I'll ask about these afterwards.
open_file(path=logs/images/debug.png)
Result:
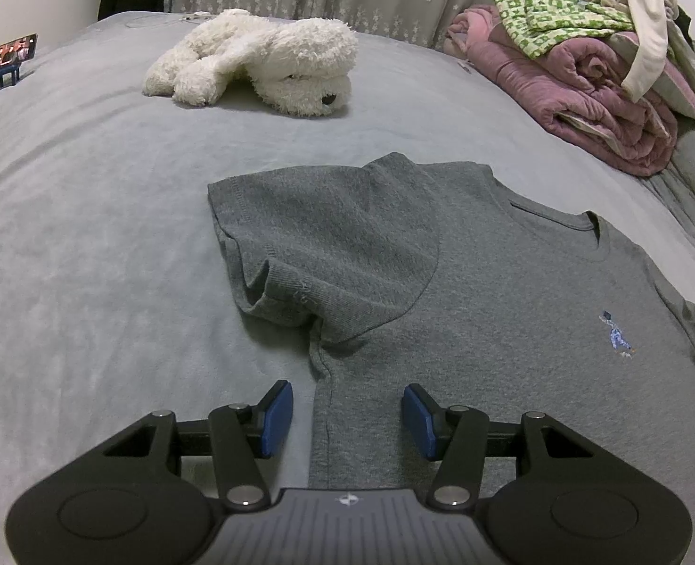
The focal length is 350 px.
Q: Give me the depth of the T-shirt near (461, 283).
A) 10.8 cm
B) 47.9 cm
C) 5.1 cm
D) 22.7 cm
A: D
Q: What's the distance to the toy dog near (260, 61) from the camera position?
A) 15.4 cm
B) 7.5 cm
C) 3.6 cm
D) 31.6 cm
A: D
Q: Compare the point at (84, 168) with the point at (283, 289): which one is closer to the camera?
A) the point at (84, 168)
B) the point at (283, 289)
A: B
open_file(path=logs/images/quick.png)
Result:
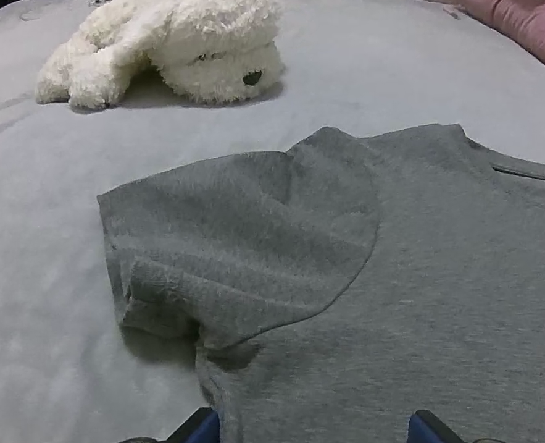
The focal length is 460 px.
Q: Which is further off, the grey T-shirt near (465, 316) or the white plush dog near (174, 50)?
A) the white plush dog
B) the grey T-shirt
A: A
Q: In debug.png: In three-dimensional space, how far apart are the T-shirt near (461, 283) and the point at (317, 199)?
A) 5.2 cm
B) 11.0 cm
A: B
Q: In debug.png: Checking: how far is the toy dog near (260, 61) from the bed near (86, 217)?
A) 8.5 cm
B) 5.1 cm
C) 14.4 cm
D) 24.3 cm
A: D
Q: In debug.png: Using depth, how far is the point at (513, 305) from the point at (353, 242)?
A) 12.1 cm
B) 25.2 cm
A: A
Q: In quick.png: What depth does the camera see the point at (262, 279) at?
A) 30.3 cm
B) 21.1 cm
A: B
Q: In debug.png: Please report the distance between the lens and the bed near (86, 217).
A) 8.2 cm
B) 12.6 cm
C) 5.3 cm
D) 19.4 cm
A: D
